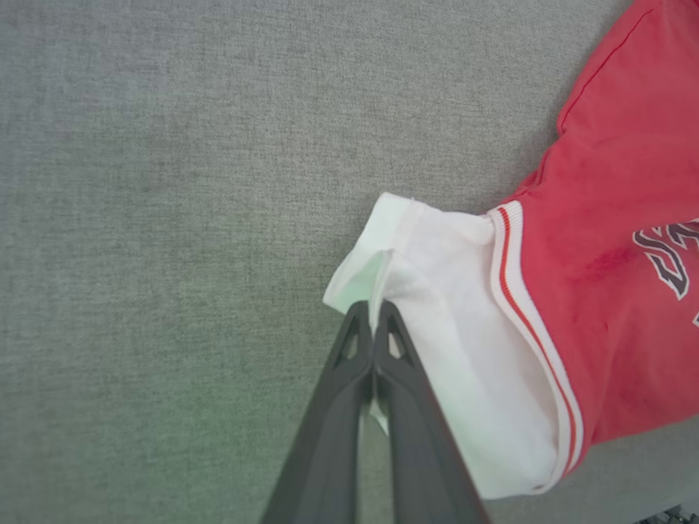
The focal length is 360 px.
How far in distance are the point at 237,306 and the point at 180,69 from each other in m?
0.10

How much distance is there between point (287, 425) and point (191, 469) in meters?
0.04

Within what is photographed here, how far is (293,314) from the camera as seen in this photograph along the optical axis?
143 mm

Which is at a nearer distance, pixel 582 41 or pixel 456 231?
pixel 456 231

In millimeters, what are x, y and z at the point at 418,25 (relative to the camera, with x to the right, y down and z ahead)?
(33, -117, 167)

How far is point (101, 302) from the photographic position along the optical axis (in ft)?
0.43

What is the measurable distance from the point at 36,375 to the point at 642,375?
0.25m

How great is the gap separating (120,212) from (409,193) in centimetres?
11.2

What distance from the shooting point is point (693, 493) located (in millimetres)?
206

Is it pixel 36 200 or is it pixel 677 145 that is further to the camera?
pixel 677 145

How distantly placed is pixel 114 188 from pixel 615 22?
0.920ft

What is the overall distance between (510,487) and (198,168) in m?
0.17

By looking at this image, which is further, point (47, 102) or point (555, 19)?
point (555, 19)

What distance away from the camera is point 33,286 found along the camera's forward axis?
12.9cm

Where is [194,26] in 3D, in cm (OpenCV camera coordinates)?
(-6.6, -10.0, 15.0)

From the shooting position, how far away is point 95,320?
0.13 metres

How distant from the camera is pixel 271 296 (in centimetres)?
14.2

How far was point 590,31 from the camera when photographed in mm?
189

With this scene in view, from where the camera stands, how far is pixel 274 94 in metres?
0.15

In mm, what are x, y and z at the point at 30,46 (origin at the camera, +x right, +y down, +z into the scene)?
(-125, -84, 139)

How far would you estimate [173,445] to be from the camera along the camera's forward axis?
134 mm
